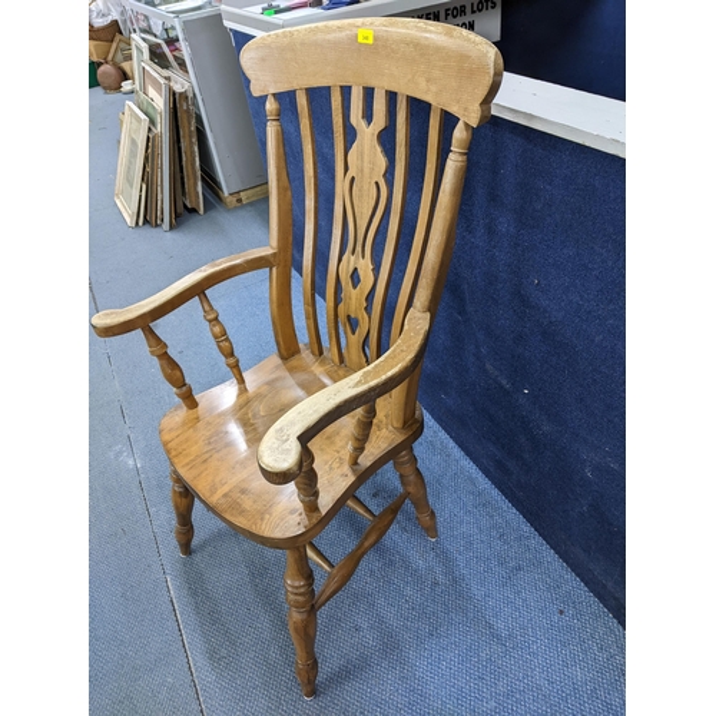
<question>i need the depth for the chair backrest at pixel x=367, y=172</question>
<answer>about 143 cm</answer>
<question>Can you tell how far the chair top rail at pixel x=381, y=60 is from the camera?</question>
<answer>about 130 cm</answer>
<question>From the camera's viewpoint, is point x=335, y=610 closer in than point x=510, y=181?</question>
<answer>nope</answer>
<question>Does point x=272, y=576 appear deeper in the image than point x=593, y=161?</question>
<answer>yep</answer>
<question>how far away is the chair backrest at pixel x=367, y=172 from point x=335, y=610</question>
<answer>about 99 cm</answer>
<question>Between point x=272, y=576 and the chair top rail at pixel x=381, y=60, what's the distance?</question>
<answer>about 120 cm</answer>
